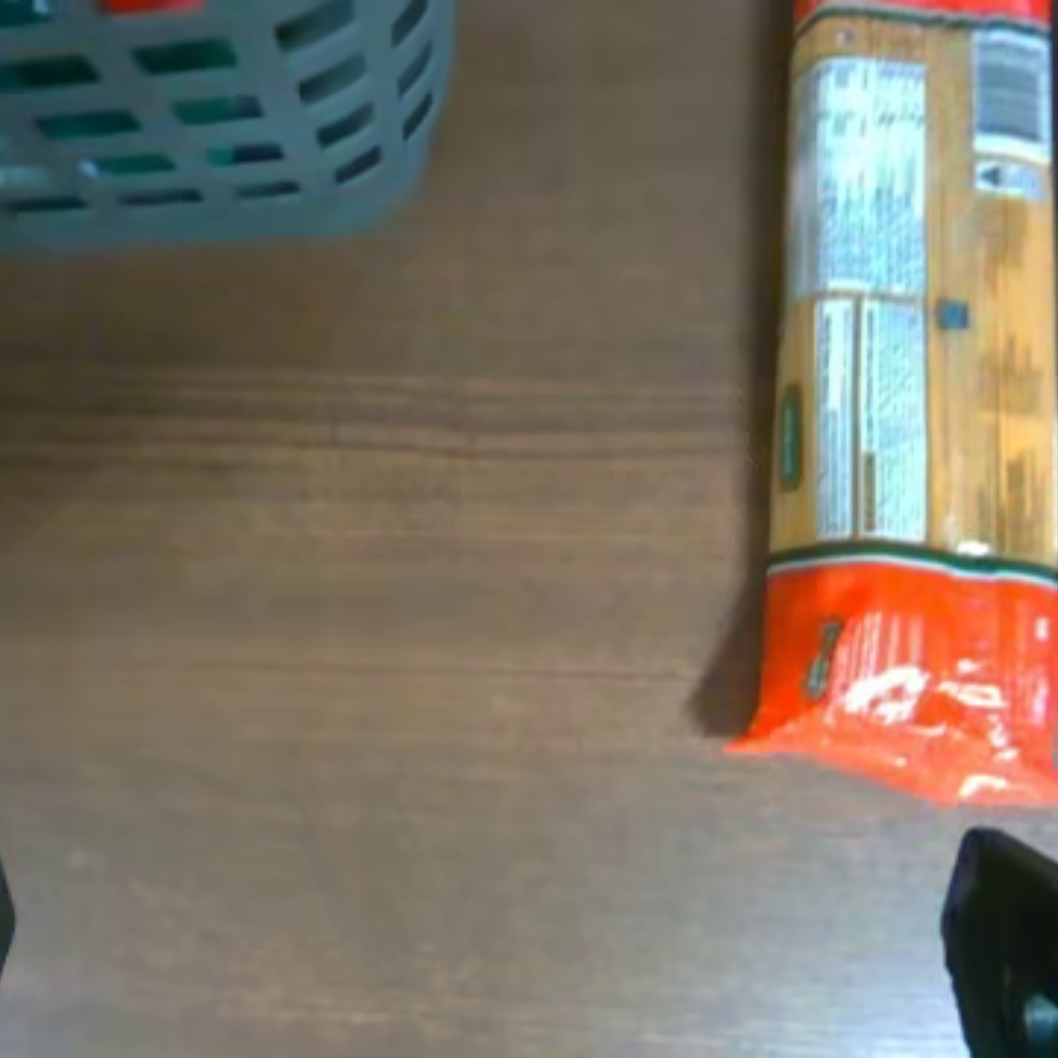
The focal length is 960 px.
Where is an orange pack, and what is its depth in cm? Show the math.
Pixel: (915, 512)
Opposite edges: (780, 402), (1056, 402)
Apparent size = 1056 - 780 = 276 px
Actual size: about 8.1 cm
Depth = focal length * actual size / apparent size = 960 * 8.1 / 276 = 28.2 cm
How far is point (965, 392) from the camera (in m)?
0.281
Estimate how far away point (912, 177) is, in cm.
29.7
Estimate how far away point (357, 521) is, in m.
0.322
